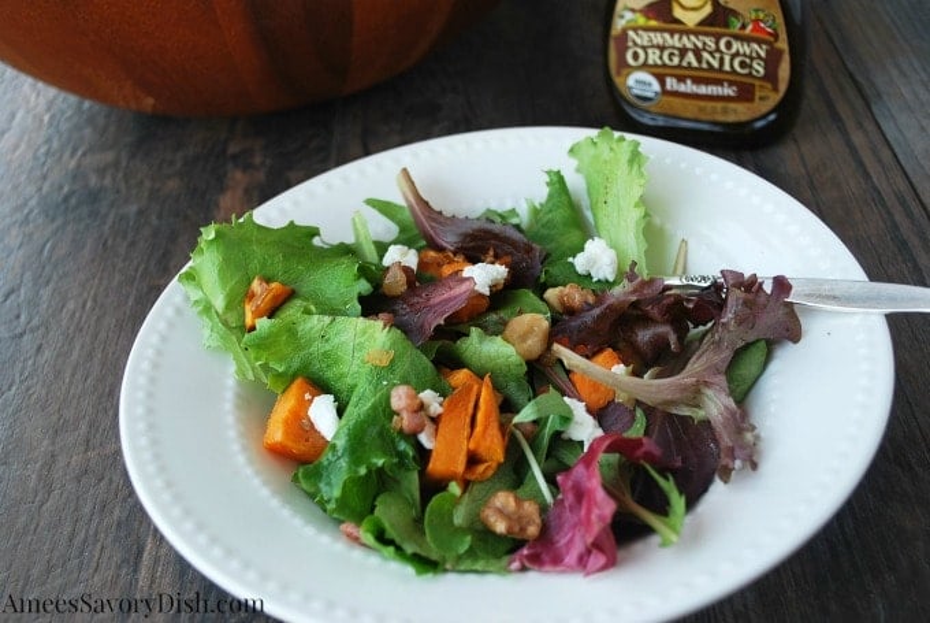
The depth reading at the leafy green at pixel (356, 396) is 52.2 cm.
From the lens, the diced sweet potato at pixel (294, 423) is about 52.8 cm away.
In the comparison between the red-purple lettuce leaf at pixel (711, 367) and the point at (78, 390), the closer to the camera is the red-purple lettuce leaf at pixel (711, 367).
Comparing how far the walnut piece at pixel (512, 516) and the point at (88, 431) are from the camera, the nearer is the walnut piece at pixel (512, 516).
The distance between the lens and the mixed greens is 53.1 cm.
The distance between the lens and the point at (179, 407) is 53.7 cm.
